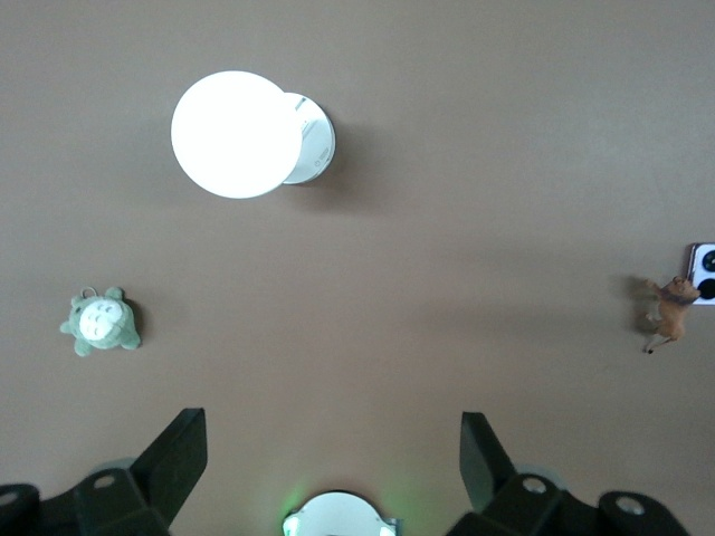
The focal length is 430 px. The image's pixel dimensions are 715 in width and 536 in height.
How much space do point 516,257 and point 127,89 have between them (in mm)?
600

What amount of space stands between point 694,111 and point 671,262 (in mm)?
204

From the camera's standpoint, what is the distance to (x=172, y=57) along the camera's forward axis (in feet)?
1.943

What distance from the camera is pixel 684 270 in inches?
23.99

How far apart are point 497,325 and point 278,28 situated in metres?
0.517

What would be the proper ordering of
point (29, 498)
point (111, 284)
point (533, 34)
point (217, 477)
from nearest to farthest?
point (29, 498) → point (533, 34) → point (111, 284) → point (217, 477)

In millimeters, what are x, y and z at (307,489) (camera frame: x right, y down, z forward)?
(-89, 364, 722)

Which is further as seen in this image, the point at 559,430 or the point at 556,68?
the point at 559,430

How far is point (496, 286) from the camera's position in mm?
630

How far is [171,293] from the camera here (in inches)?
26.22

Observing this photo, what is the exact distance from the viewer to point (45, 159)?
633 millimetres

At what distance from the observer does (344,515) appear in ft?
2.320

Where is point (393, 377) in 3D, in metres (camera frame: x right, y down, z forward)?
(0.051, 0.163, 0.670)

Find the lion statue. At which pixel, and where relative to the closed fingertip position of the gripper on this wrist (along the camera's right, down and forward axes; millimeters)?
(674, 313), offset (426, -9, 404)

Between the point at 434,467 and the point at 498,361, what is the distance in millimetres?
207

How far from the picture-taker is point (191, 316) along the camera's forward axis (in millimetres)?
672

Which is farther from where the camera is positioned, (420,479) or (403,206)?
(420,479)

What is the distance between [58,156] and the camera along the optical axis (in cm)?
63.1
